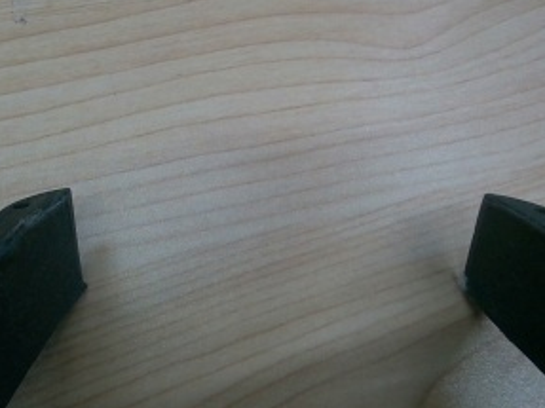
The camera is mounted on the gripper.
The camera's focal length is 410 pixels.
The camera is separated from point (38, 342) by 7.0 centimetres.
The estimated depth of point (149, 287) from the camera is 9.6 centimetres.
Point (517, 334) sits 8.1 centimetres from the camera.
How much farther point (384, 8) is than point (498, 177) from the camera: 2.3 centimetres.
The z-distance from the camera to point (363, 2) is 14.0 centimetres.
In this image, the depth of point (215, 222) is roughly 10.4 centimetres.
